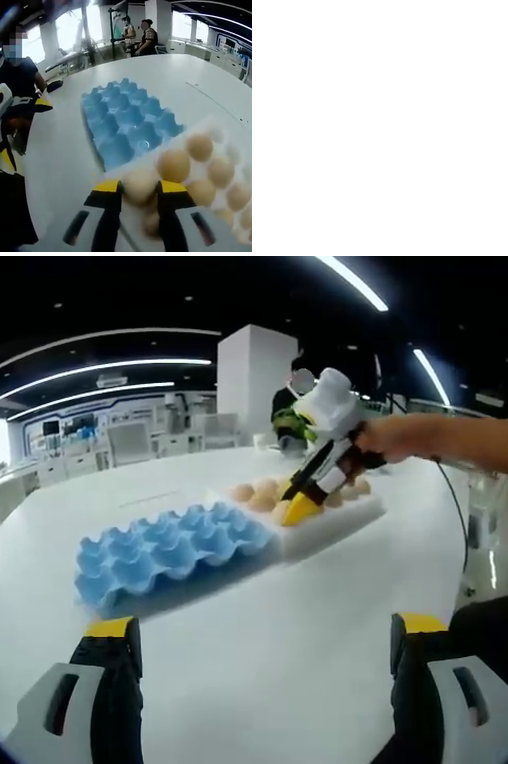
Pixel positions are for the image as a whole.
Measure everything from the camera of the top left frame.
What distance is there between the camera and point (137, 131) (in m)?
0.178

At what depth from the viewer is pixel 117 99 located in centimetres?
23.8

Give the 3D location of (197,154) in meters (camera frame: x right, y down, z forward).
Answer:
(0.096, 0.039, 0.123)

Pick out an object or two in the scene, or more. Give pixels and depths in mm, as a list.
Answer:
- pale tan egg (140, 185): 105 mm
- blue tray (127, 123): 192 mm

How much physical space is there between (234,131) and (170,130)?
0.629 feet

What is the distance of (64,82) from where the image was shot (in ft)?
1.592

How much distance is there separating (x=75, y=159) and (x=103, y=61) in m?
2.108

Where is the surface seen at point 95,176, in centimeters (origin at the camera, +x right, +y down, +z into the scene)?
(-5.2, 8.1, 16.1)

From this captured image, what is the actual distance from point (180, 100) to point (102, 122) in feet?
0.686

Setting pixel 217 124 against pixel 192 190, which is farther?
pixel 217 124

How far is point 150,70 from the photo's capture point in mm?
436

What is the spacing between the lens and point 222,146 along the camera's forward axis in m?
0.129

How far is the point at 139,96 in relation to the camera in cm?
24.5

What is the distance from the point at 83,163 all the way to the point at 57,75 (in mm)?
4571

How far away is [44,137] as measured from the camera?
0.237m

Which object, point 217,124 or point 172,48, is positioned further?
point 172,48

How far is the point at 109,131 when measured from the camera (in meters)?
0.190

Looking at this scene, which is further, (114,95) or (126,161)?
(114,95)
